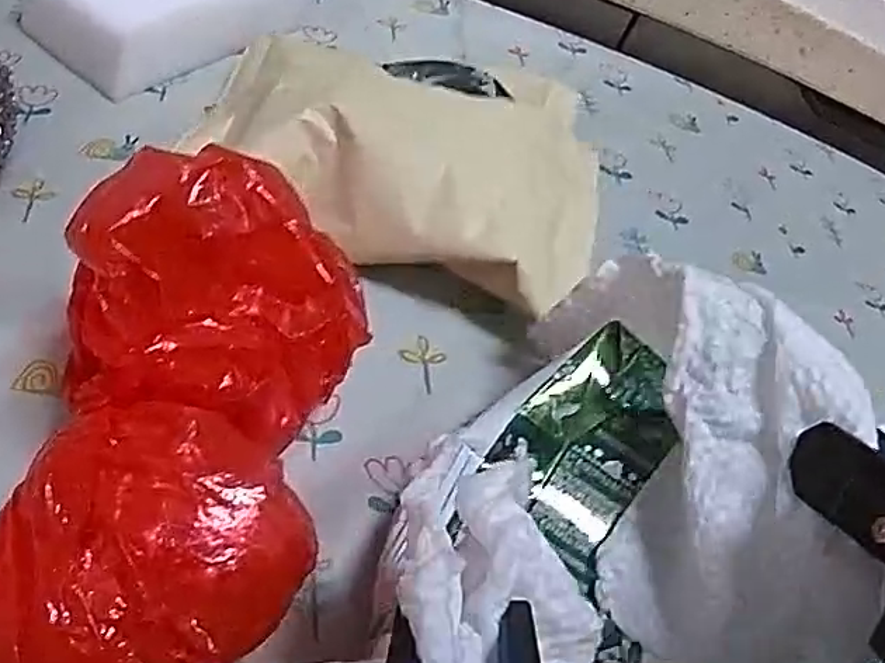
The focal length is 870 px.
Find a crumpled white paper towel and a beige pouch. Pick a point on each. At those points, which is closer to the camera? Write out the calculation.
Crumpled white paper towel: at (742, 405), depth ≈ 19.6 cm
Beige pouch: at (447, 166), depth ≈ 25.7 cm
Depths: 19.6 < 25.7
Answer: crumpled white paper towel
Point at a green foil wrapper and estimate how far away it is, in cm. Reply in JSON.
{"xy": [587, 433], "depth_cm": 21.3}
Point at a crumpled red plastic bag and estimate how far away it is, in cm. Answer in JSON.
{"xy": [180, 423], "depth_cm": 15.7}
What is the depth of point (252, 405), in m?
0.167
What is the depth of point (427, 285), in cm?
27.4
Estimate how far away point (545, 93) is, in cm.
32.6
